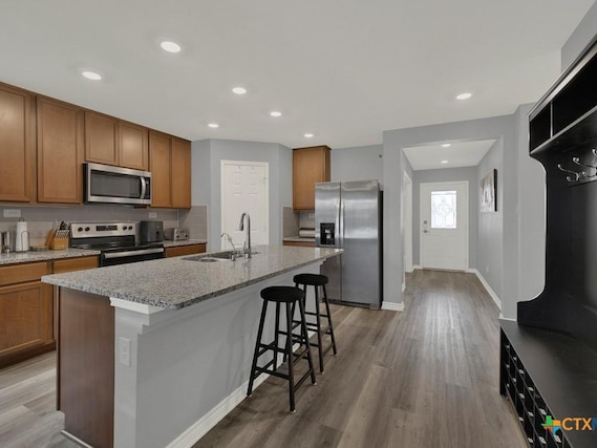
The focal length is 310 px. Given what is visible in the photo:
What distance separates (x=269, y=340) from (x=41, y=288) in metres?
2.05

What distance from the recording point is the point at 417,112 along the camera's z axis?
3.45 m

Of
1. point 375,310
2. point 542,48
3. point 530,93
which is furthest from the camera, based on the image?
point 375,310

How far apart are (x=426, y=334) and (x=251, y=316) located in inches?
81.5

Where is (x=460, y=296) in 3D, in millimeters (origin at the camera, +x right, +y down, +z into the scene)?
(2550, 1142, 4822)

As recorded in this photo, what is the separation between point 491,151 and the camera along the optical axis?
490cm

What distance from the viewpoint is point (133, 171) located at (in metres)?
3.82

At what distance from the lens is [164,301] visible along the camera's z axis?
3.93 feet

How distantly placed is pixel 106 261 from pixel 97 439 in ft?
6.43

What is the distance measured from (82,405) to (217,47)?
2.33 m

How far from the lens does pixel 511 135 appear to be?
353 cm

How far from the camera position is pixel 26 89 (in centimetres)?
284

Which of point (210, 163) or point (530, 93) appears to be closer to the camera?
point (530, 93)

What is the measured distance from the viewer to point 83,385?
5.32 feet

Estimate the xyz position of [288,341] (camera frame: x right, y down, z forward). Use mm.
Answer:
(-68, 755, 1972)

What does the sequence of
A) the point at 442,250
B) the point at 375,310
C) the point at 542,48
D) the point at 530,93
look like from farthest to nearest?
the point at 442,250, the point at 375,310, the point at 530,93, the point at 542,48

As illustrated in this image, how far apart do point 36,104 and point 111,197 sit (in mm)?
1098

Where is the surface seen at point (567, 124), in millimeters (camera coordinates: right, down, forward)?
(1498, -556, 1699)

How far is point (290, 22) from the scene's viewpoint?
190 cm

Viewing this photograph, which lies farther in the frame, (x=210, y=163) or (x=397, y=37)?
(x=210, y=163)

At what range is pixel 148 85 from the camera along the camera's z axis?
109 inches

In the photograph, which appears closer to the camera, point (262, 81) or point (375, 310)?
point (262, 81)

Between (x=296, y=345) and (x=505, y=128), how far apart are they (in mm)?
3381
